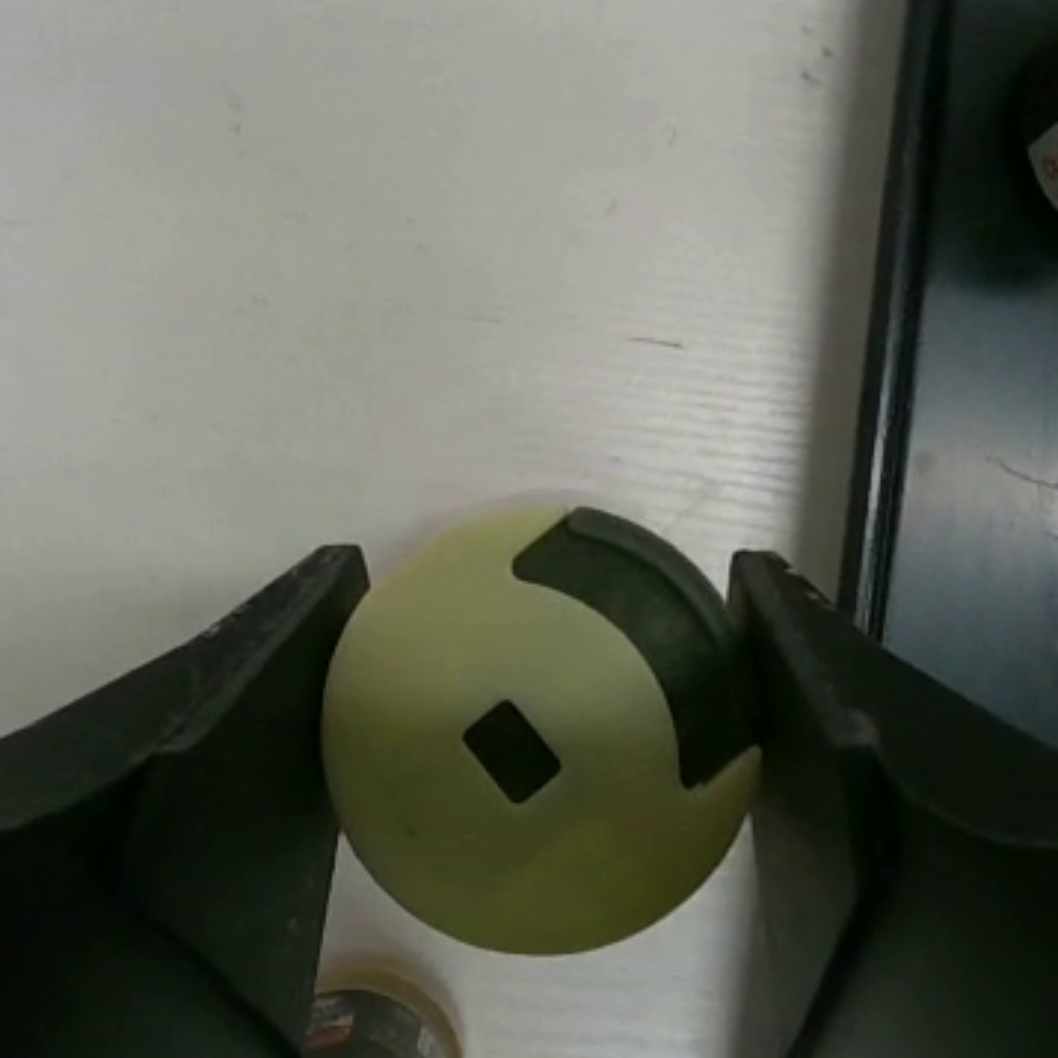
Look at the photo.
- the yellow-cap jar at 543,774 grip opening: 45 mm
- farther item, the counter at 105,170 vs the yellow-cap jar at 543,774: The counter
